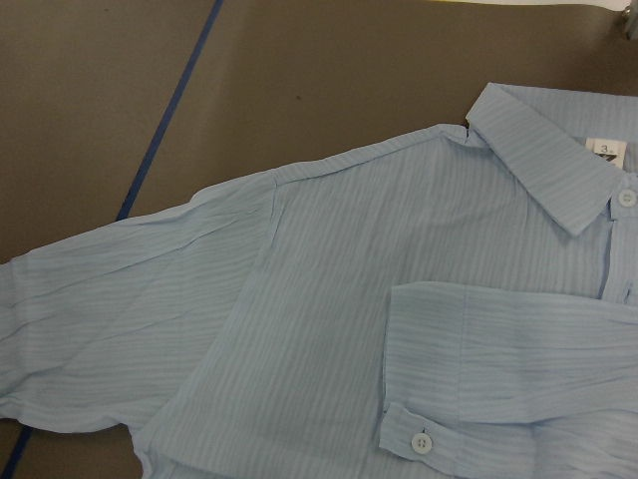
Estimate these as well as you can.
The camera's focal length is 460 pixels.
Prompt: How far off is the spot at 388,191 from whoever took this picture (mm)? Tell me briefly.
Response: Maybe 356 mm.

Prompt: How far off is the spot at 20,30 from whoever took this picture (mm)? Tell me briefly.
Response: Maybe 524 mm.

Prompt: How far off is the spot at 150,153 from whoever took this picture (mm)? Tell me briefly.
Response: Maybe 421 mm.

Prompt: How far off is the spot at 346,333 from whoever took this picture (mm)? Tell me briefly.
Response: Maybe 323 mm.

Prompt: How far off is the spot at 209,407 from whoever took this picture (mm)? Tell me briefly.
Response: Maybe 321 mm.

